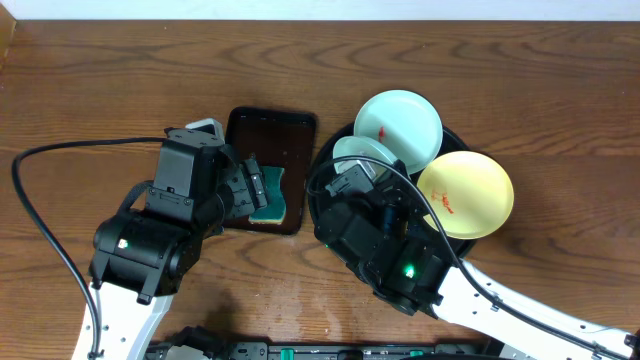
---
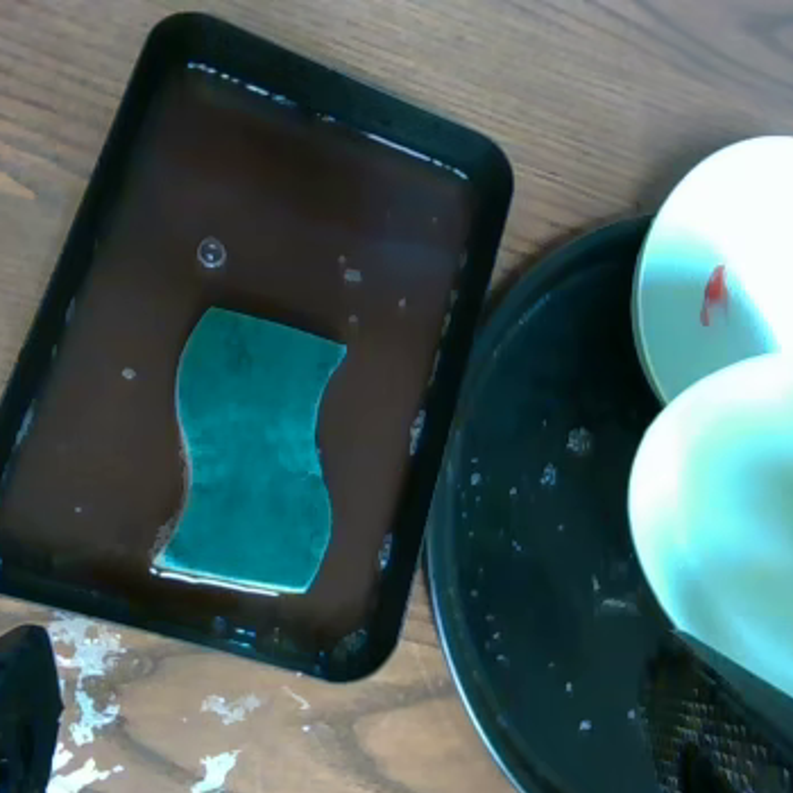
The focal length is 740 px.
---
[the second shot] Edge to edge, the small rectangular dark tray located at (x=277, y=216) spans 7.7 inches.
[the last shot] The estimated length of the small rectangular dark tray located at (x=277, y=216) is 11.0 inches.
